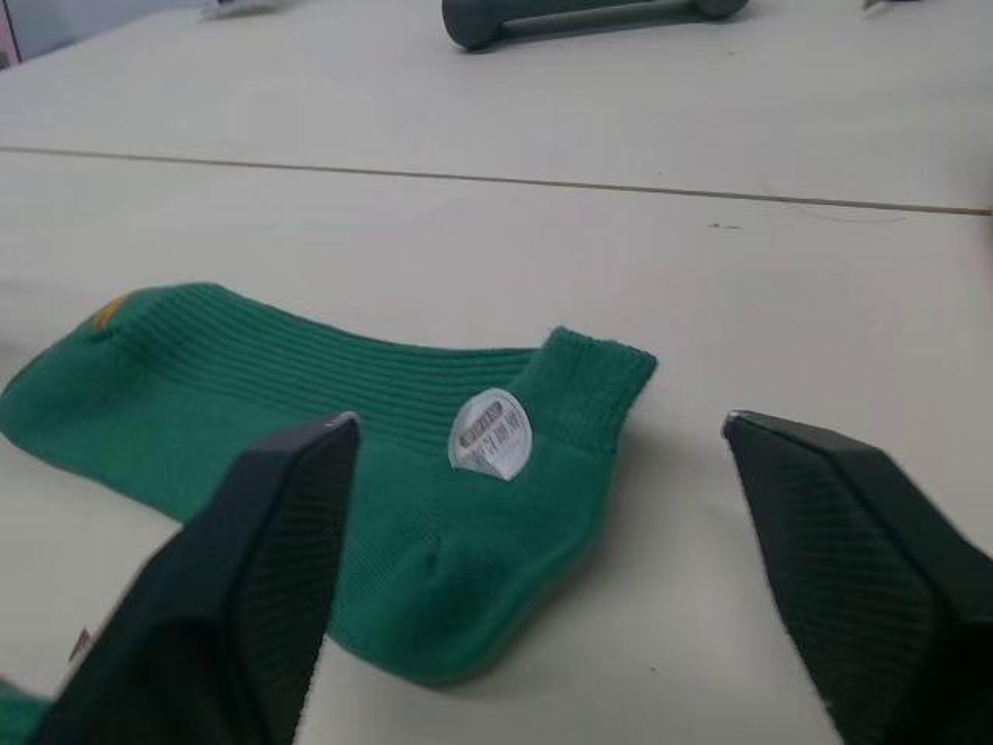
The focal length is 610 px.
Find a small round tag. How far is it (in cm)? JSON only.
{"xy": [486, 433], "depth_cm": 13.6}
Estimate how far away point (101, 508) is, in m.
0.163
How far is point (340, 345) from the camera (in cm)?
18.7
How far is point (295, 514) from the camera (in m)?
0.071
